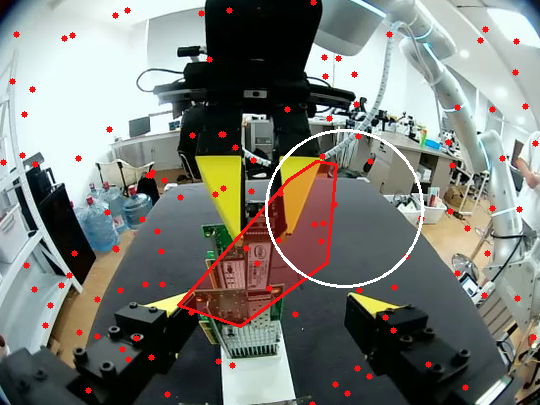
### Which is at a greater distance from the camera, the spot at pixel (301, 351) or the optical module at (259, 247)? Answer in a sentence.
The farther one is the spot at pixel (301, 351).

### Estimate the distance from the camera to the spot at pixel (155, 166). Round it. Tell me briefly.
Roughly 114 inches from the viewpoint.

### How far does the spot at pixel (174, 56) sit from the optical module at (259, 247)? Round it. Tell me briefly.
roughly 125 inches

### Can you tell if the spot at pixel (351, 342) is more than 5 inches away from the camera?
yes

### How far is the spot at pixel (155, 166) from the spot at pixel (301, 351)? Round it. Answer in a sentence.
It's about 132 inches.

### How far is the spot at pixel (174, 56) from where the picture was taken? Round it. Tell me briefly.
Somewhere near 83 inches.

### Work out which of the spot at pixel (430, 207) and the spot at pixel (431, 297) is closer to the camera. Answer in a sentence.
The closer one is the spot at pixel (431, 297).

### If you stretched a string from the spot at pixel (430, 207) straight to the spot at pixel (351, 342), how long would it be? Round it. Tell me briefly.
Somewhere around 84 inches.

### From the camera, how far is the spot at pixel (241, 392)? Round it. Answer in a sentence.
That's 6 inches.

